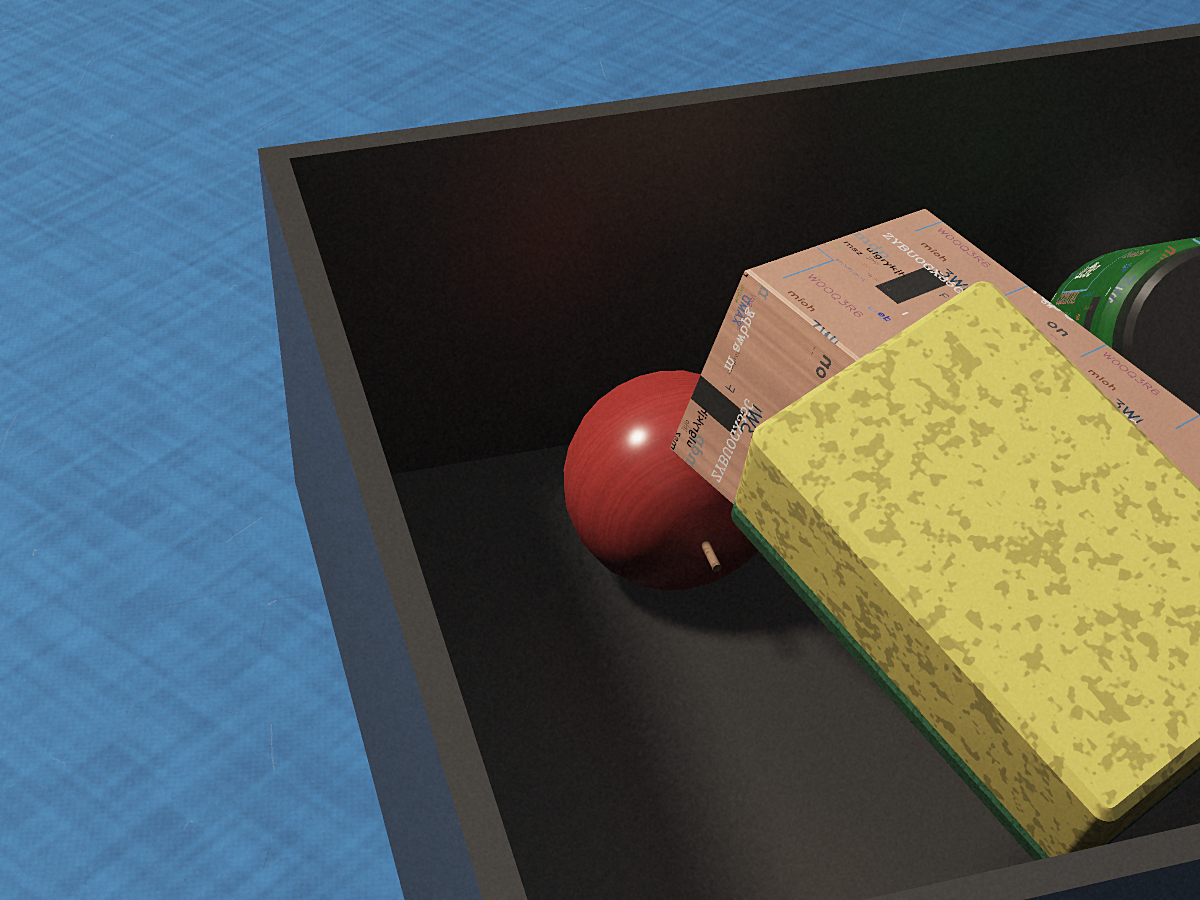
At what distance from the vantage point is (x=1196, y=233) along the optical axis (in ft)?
2.216

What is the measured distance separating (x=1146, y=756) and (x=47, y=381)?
1.368 ft

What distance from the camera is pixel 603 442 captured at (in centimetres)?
57.0

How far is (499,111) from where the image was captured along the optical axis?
83.3 cm

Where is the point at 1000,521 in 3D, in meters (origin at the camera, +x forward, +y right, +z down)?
(0.424, 0.083, 0.015)

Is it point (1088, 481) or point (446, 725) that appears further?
point (1088, 481)

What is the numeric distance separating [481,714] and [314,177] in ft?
0.513

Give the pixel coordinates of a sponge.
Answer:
[997,565]

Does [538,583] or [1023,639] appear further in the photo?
[538,583]

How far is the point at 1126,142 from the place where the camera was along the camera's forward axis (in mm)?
644

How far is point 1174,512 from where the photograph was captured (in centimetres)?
42.9

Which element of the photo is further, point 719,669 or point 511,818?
point 719,669

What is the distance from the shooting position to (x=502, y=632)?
1.927 feet

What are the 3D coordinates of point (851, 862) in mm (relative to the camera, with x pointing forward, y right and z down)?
(521, 64, 105)

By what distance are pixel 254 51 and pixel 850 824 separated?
48.3 centimetres

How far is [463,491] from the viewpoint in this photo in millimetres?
637

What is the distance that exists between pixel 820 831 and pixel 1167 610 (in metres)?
0.143

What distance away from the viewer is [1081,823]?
401 millimetres
